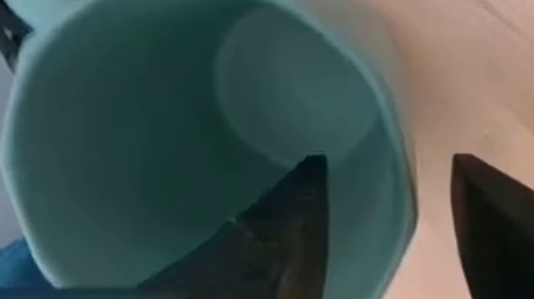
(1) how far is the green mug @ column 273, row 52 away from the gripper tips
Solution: about 83 millimetres
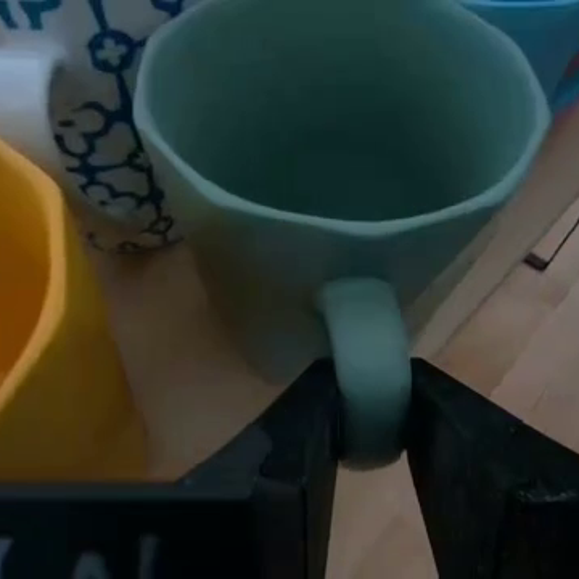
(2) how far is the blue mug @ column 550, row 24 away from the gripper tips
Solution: about 127 millimetres
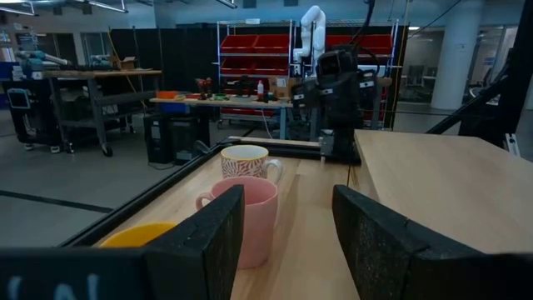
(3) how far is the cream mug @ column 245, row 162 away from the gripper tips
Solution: about 340 millimetres
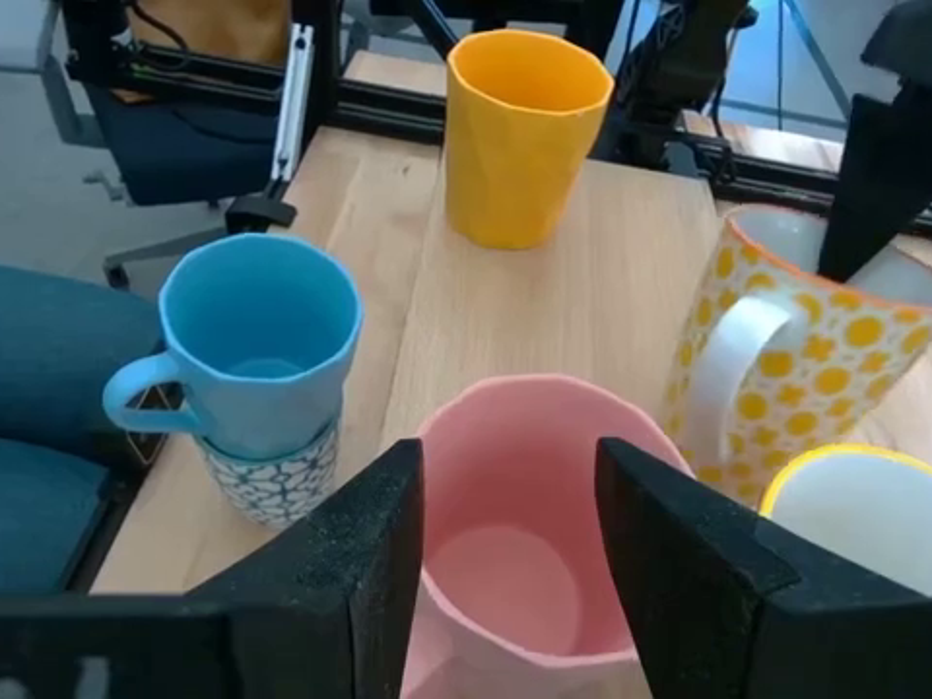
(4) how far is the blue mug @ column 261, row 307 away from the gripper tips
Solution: about 252 millimetres
